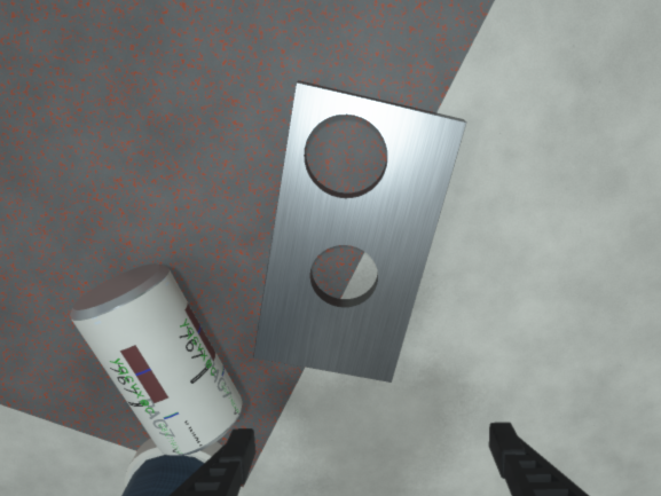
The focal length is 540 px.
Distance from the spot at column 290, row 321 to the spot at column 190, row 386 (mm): 80
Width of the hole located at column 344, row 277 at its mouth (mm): 47
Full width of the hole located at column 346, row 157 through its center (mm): 53
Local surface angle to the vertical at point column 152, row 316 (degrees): 43
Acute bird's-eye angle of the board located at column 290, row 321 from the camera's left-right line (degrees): 79
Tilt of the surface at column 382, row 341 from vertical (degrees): 90
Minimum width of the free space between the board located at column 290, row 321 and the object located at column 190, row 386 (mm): 21
